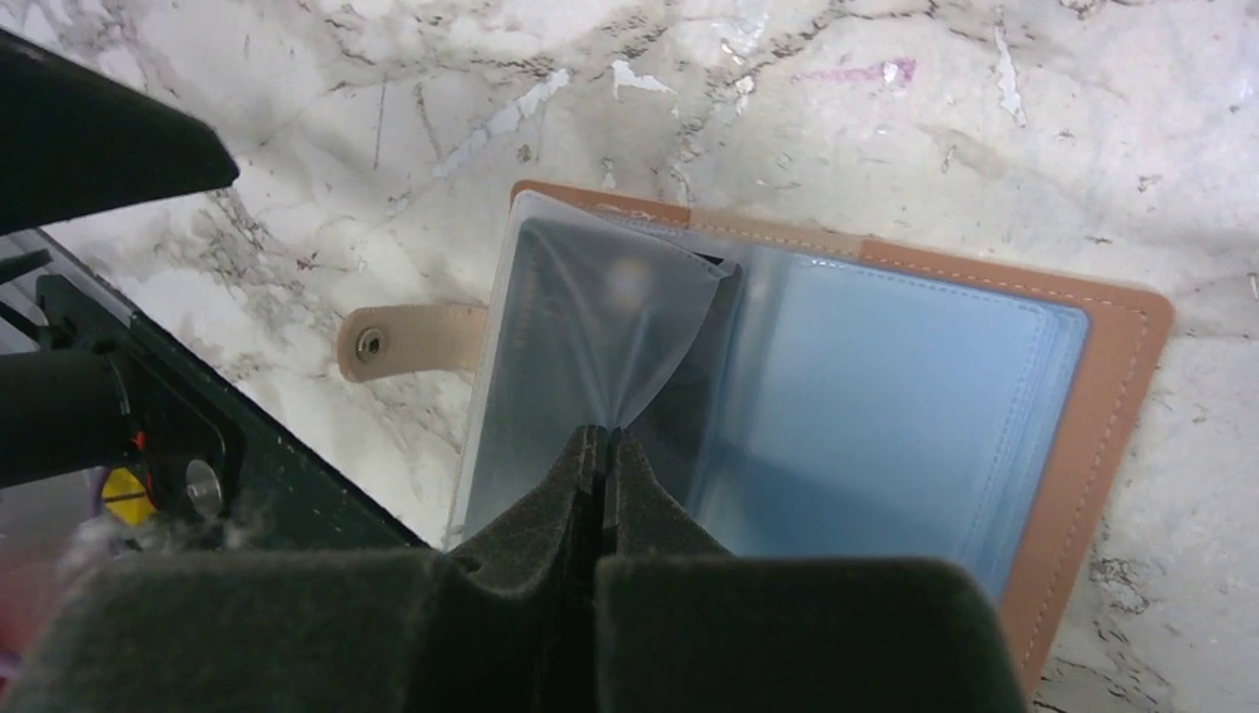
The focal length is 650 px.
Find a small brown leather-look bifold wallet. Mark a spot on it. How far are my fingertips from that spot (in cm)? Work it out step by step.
Where the fingertips would meet: at (610, 442), depth ≈ 14.9 cm
Small brown leather-look bifold wallet: at (876, 392), depth ≈ 14.8 cm
Ahead = object depth − fingertip depth = 14.8 − 14.9 = -0.1 cm
Right of the fingertips ≈ 6.1 cm
Down from the fingertips ≈ -1.1 cm
Total distance = √(ahead² + right² + down²) = √((-0.1)² + 6.1² + (-1.1)²) = 6.2 cm
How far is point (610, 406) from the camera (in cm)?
14.9
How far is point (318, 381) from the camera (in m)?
0.259
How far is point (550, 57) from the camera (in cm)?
18.1
